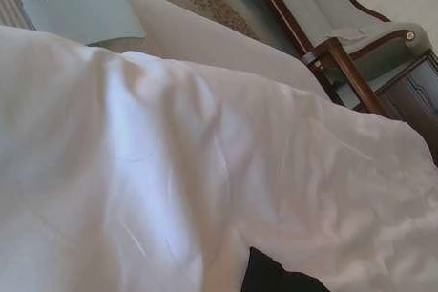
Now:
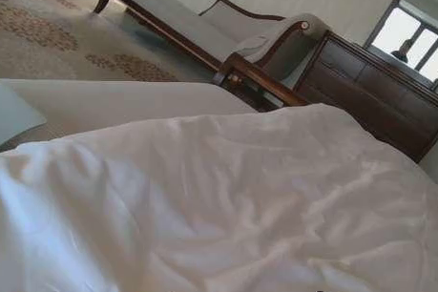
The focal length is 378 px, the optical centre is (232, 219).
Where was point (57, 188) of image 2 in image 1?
[168, 118]
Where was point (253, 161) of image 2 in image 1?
[343, 161]
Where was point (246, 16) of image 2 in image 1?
[352, 4]
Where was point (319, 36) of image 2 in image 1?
[419, 52]
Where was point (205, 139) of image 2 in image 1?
[308, 120]
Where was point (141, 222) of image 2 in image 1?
[234, 190]
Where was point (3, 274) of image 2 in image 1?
[85, 199]
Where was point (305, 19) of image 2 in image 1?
[413, 30]
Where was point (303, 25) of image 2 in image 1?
[409, 35]
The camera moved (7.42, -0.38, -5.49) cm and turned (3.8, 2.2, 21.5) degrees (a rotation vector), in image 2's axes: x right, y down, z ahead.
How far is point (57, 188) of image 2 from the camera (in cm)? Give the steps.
In image 1: (168, 118)
Lens distortion: small
Corrected for the turn = (168, 118) rotated by (-3.8, -2.2, -21.5) degrees = (126, 176)
Parallax in x = 126 - 57 = 69 px
Pixels from centre = 126 - 232 = -106 px
Depth = (focal length * move right - pixels from centre * move ahead) / parallax = (378 * 7.42 - (-106) * (-5.49)) / 69 = (2804.76 - 581.94) / 69 = 2222.82 / 69 = 32.2 cm
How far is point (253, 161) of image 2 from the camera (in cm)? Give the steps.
In image 1: (343, 161)
Lens distortion: small
Corrected for the turn = (343, 161) rotated by (-3.8, -2.2, -21.5) degrees = (303, 153)
Parallax in x = 303 - 253 = 50 px
Pixels from centre = 303 - 232 = 71 px
Depth = (focal length * move right - pixels from centre * move ahead) / parallax = (378 * 7.42 - 71 * (-5.49)) / 50 = (2804.76 - (-389.79)) / 50 = 3194.55 / 50 = 63.9 cm
